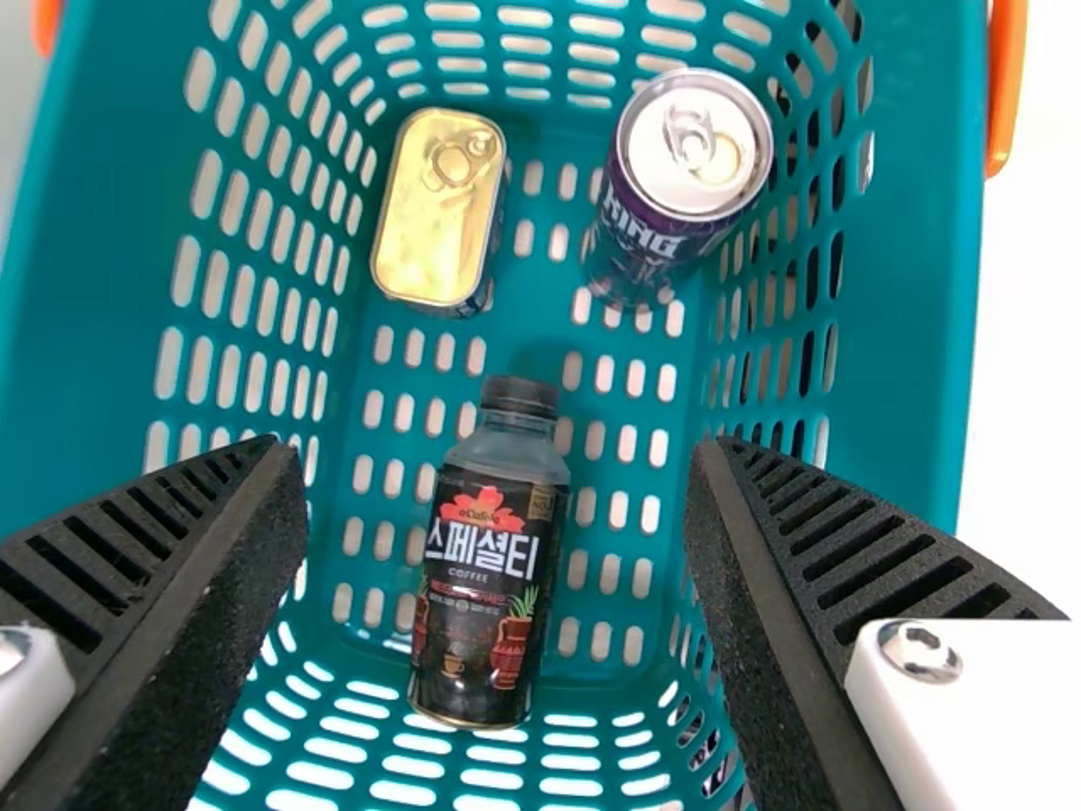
### Before I pick it up, is the coffee bottle wider than 8.5 cm?
Nope.

### What length does the coffee bottle have in centimetres?
16.2 cm.

